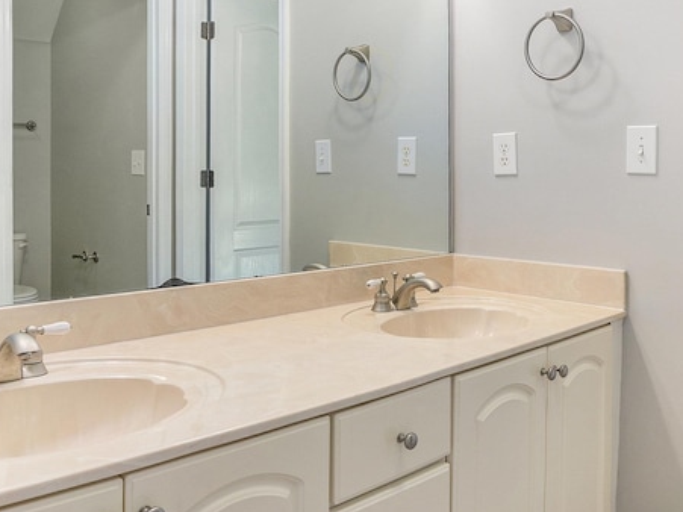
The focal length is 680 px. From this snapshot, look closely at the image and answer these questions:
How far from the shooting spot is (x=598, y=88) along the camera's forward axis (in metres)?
1.83

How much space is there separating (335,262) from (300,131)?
1.24 feet

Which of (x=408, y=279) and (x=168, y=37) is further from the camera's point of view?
(x=408, y=279)

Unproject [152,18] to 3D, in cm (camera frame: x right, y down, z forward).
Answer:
(-42, -52, 148)

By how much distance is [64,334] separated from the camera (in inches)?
49.5

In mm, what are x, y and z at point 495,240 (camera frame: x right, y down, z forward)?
(469, -49, 2096)

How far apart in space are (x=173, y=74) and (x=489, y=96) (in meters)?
0.99

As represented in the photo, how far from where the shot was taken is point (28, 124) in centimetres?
130

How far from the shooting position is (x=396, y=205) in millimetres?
2103

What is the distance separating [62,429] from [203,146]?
73cm

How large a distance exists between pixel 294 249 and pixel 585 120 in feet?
2.82

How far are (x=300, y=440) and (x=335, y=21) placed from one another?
1.32 m

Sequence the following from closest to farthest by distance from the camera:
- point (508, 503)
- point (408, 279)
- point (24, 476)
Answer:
point (24, 476) < point (508, 503) < point (408, 279)

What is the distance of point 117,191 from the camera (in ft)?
4.74

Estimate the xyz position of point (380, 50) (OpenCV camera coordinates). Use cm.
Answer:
(12, -62, 207)

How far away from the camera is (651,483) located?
178 centimetres

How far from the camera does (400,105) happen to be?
2108 mm

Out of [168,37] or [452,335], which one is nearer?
[168,37]

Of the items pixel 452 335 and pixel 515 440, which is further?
pixel 452 335

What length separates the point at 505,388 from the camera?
143 centimetres

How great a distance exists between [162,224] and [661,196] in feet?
4.02

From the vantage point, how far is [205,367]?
1220mm

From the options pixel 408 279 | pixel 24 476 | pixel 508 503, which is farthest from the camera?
pixel 408 279
